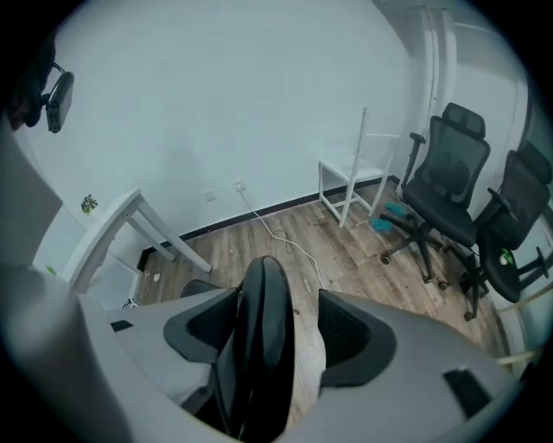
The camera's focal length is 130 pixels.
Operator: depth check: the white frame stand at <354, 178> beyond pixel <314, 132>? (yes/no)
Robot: no
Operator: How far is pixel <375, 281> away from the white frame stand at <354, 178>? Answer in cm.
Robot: approx. 68.5 centimeters
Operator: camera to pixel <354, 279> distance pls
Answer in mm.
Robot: approx. 751 millimeters
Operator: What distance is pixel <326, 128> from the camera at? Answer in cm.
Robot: approx. 83.1 centimeters
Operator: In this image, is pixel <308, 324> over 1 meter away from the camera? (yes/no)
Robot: no
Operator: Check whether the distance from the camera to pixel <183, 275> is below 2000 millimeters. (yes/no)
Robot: yes
